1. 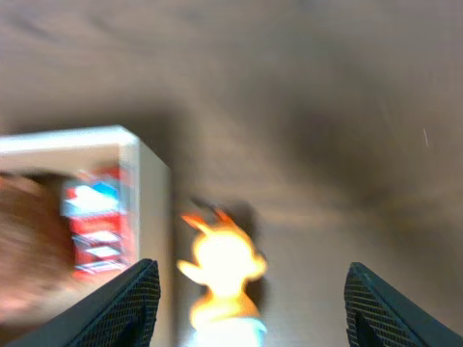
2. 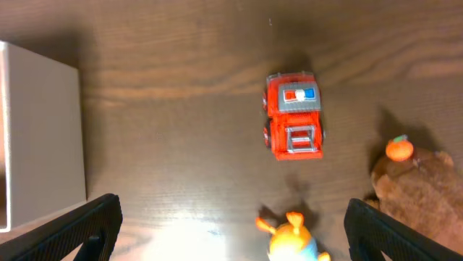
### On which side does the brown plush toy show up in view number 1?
left

